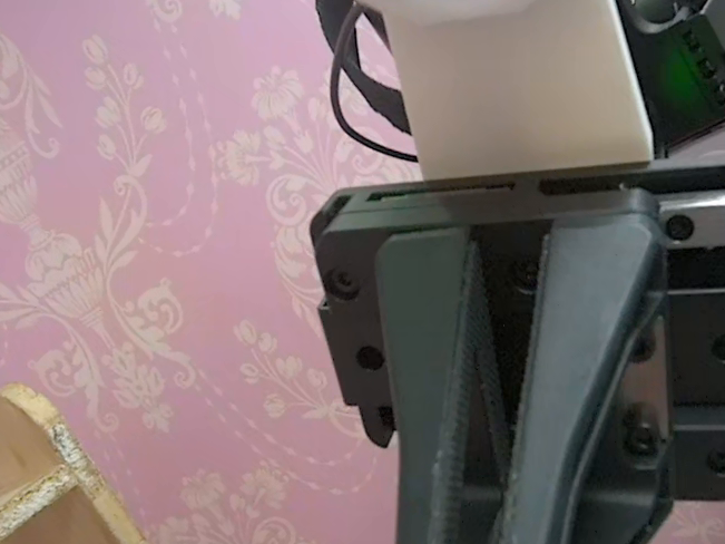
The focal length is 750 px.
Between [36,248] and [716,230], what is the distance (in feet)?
2.505

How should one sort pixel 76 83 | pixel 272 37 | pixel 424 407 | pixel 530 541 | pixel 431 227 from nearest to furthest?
pixel 530 541 < pixel 424 407 < pixel 431 227 < pixel 272 37 < pixel 76 83

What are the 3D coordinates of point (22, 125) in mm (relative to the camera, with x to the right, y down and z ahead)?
(-311, -126, 778)

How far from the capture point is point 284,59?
70.5 centimetres

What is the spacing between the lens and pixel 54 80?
29.98 inches

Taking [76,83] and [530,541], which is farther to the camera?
[76,83]

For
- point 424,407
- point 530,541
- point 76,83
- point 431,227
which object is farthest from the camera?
point 76,83

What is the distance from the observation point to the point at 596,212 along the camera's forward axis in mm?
136

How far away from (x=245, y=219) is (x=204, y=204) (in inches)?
1.61

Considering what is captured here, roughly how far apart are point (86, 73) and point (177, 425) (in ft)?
1.080

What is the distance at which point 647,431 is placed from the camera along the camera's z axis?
0.142 meters

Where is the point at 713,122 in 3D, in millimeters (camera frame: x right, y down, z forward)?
(122, -49, 247)

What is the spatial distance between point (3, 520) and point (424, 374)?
38.2cm

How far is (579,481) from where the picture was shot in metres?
0.107

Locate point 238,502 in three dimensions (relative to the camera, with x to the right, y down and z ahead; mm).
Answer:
(-123, 228, 811)

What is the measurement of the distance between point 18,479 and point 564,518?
47.7 centimetres

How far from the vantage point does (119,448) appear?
830 mm

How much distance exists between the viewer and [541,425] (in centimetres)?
11.1

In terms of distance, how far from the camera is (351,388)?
18.0cm

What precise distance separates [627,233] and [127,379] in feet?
2.444

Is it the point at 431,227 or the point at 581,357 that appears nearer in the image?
the point at 581,357

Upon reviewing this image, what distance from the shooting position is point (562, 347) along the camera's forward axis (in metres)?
0.119

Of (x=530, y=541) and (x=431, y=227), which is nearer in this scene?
(x=530, y=541)
